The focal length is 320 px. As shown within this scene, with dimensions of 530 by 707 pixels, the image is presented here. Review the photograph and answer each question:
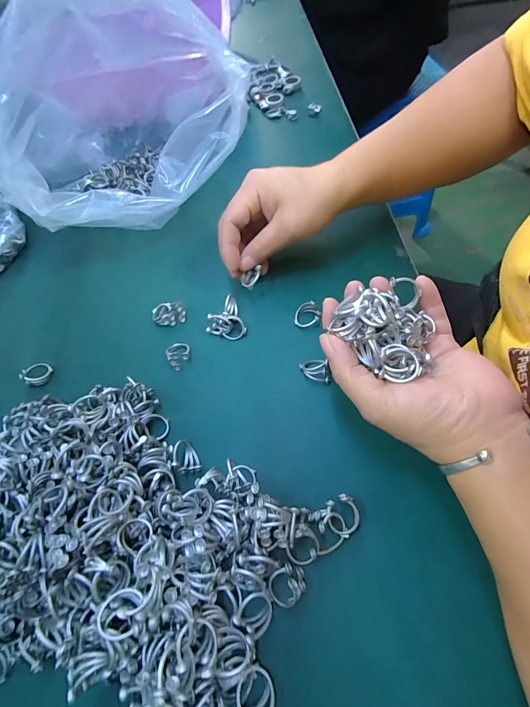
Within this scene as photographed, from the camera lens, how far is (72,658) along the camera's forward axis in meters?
0.17

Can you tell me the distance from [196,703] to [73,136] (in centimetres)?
54.5

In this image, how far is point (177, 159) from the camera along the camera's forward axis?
12.62 inches

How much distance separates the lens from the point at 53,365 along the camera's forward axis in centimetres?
29.8

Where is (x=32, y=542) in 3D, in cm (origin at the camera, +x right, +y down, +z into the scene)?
(-13.3, 10.8, 18.5)

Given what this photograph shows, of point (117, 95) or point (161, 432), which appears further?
point (117, 95)

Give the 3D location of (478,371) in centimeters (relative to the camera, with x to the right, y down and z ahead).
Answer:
(13.0, 1.1, 19.7)

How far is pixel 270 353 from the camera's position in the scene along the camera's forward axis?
28.4 cm

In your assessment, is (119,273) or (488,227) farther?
(488,227)

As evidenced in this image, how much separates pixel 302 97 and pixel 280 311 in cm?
37.5

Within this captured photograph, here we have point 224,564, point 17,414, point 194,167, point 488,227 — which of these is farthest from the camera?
point 488,227

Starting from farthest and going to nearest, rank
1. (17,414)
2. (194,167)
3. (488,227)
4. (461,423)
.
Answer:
1. (488,227)
2. (194,167)
3. (17,414)
4. (461,423)

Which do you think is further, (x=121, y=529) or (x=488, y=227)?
(x=488, y=227)

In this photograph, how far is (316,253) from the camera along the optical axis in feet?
1.11

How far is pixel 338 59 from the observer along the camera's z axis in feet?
2.40

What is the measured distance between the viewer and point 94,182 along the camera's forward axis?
38.7cm

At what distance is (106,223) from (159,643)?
12.58 inches

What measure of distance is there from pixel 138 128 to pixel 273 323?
0.33m

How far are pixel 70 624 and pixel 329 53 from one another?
1.02m

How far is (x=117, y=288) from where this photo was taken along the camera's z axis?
34.5cm

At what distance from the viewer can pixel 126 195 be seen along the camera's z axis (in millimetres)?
297

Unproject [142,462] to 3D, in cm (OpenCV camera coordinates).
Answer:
(-8.5, 7.5, 22.5)

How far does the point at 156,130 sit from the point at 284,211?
277 millimetres
